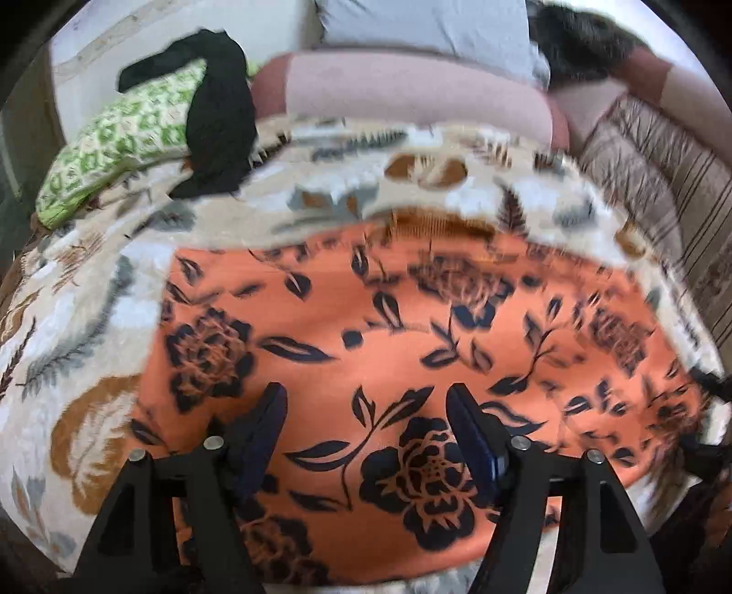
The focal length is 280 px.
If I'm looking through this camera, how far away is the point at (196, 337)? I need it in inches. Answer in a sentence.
From the lens, the point at (196, 337) is about 6.1 in away.
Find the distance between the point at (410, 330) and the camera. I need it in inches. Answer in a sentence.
Seen from the camera, the point at (410, 330) lies at a depth of 6.3 in.
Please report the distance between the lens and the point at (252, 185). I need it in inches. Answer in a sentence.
From the lens, the point at (252, 185) is about 13.5 in away.
